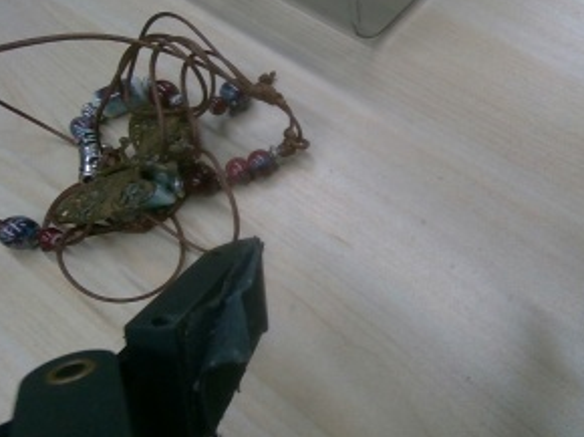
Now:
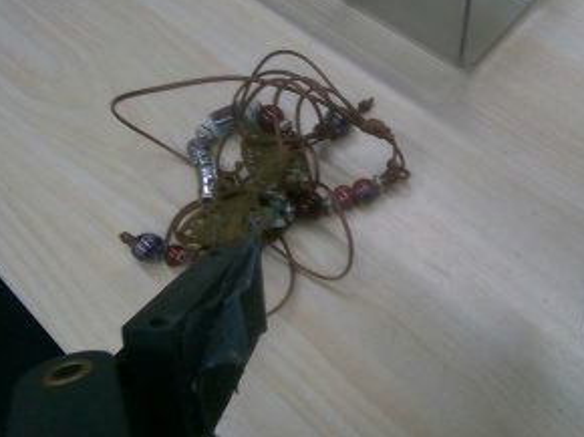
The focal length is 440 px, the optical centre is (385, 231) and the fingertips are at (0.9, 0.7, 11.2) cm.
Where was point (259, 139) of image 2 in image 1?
[147, 113]
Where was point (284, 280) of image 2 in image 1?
[173, 260]
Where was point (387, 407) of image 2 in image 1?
[282, 389]
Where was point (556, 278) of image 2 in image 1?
[463, 243]
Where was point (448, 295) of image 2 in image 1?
[349, 265]
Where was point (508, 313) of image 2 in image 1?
[413, 280]
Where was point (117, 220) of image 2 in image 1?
out of view
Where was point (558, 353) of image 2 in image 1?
[466, 319]
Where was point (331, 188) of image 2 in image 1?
[222, 159]
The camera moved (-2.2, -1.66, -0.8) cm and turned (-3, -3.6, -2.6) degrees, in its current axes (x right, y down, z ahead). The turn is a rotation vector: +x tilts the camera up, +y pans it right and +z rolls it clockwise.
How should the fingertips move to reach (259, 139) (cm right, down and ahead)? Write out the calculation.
Same point in image 1: (147, 113)
Lens distortion: small
Without the rotation = (147, 113) rotated by (3, 3.6, 2.6) degrees = (184, 82)
Disparity in x = 184 - 259 = -75 px
Pixels from centre = 184 - 385 = -201 px
Depth = (focal length × move right - pixels from centre × move ahead) / disparity = (440 × (-2.2) - (-201) × (-0.8)) / (-75) = (-968 - 160.8) / (-75) = -1128.8 / (-75) = 15.1 cm
Right of the camera = (x - centre x) × depth / focal length = (259 - 385) × 15.1 / 440 = -4.3 cm
Down from the camera = (y - centre y) × depth / focal length = (139 - 231) × 15.1 / 440 = -3.2 cm
From the fingertips = (right, down, depth) - fingertips = (-4.3, -3.2, 15.1) - (0.9, 0.7, 11.2) = (-5.2, -3.9, 3.9) cm
Between the fingers? no
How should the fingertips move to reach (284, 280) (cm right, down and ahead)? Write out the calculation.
Same point in image 1: (173, 260)
Lens distortion: small
Without the rotation = (173, 260) rotated by (3, 3.6, 2.6) degrees = (206, 228)
Disparity in x = 206 - 284 = -78 px
Pixels from centre = 206 - 385 = -179 px
Depth = (focal length × move right - pixels from centre × move ahead) / disparity = (440 × (-2.2) - (-179) × (-0.8)) / (-78) = (-968 - 143.2) / (-78) = -1111.2 / (-78) = 14.2 cm
Right of the camera = (x - centre x) × depth / focal length = (284 - 385) × 14.2 / 440 = -3.3 cm
Down from the camera = (y - centre y) × depth / focal length = (280 - 231) × 14.2 / 440 = 1.6 cm
From the fingertips = (right, down, depth) - fingertips = (-3.3, 1.6, 14.2) - (0.9, 0.7, 11.2) = (-4.2, 0.9, 3.0) cm
Between the fingers? no
